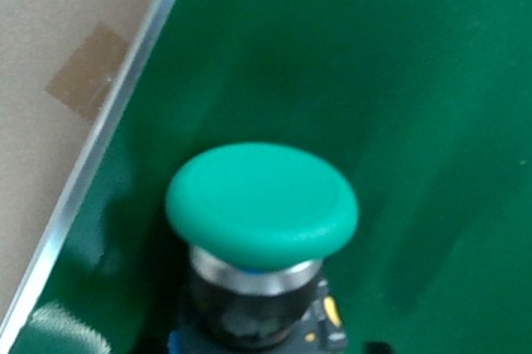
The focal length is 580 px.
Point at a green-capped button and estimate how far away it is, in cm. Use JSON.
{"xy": [268, 207], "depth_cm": 11.1}
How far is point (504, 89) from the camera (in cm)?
13.6
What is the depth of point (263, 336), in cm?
12.1
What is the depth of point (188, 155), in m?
0.128
